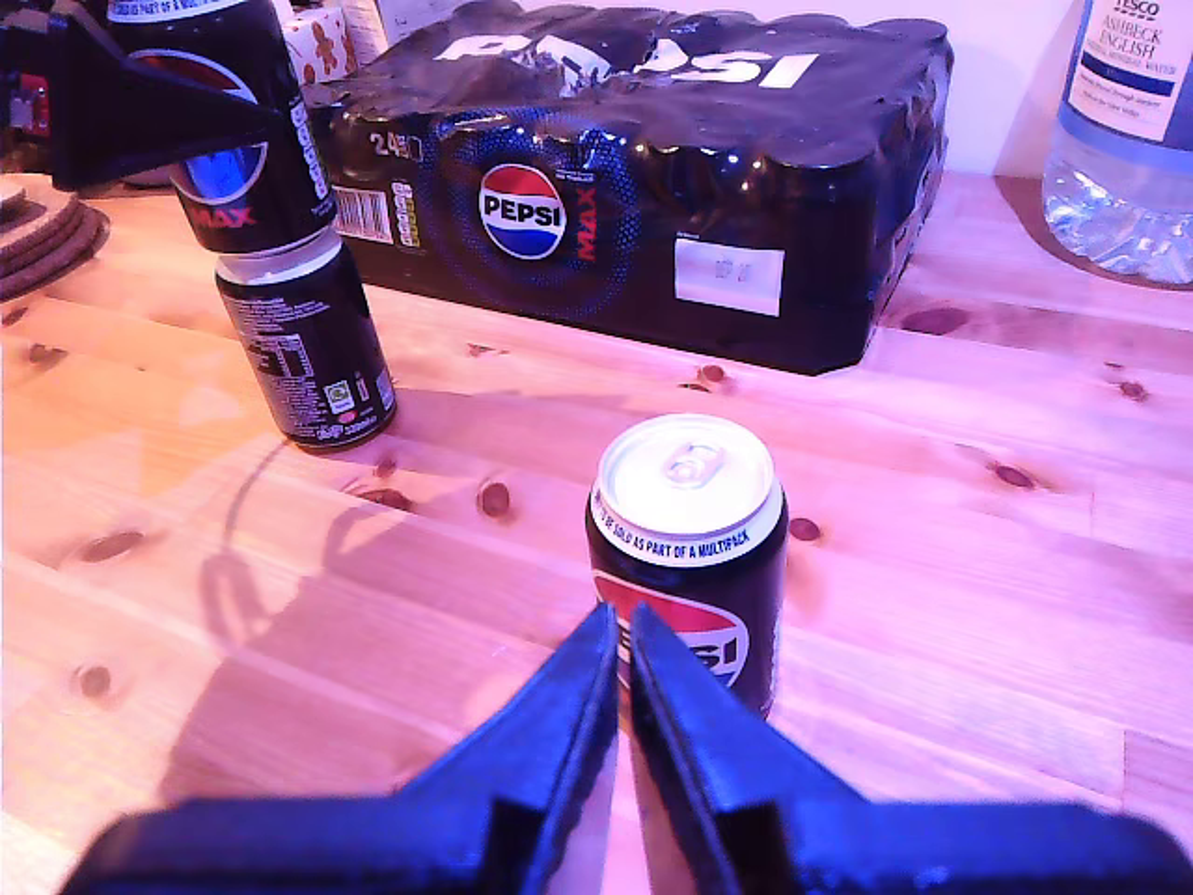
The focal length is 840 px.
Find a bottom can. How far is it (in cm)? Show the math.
Position in the image: (685, 521)
Endpoints: (590, 553), (783, 569)
Apparent size = √((783 - 590)² + (569 - 553)²) = 194 px
Physical size ≈ 5.9 cm
Depth = focal length · physical size / apparent size = 840 · 5.9 / 194 = 25.5 cm
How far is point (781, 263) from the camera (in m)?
0.444
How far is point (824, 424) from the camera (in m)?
0.445
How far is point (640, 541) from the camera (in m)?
0.246
